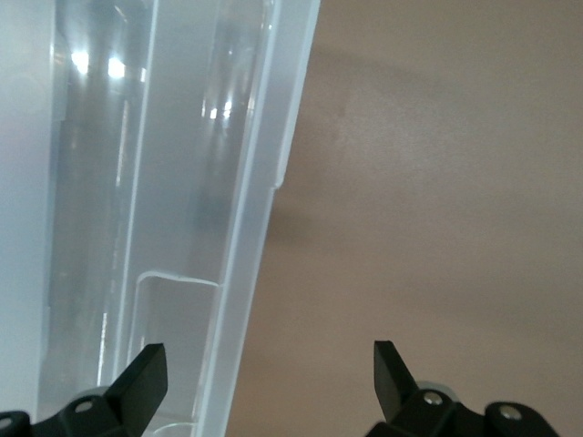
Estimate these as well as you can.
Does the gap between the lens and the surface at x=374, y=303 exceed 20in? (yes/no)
no

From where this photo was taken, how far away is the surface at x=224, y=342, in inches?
About 7.0in.

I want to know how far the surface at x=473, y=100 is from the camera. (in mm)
Its depth is about 299mm.

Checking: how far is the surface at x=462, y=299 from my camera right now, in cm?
The camera is 34.6cm from the surface at x=462, y=299.

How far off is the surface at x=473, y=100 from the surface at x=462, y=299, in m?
Around 0.188m, point to point.

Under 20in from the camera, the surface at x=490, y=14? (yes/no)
yes

